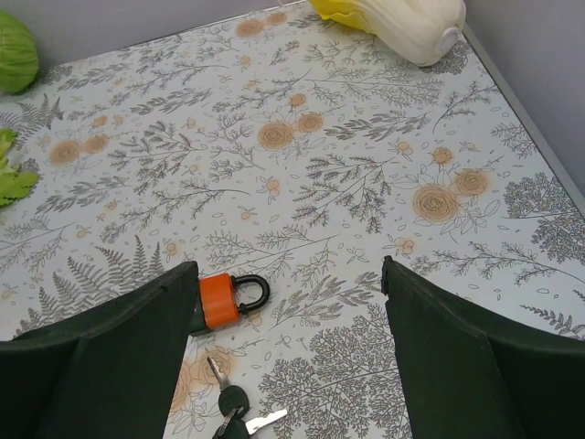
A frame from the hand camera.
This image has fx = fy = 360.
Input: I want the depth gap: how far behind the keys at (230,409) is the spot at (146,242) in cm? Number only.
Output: 8.6
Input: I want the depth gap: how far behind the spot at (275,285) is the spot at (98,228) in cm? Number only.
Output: 5.7
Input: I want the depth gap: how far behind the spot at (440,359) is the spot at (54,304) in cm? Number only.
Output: 24.6
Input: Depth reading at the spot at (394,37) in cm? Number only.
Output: 38.4
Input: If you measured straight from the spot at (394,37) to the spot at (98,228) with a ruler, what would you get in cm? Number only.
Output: 37.4
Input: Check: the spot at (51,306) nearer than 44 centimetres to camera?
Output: Yes.
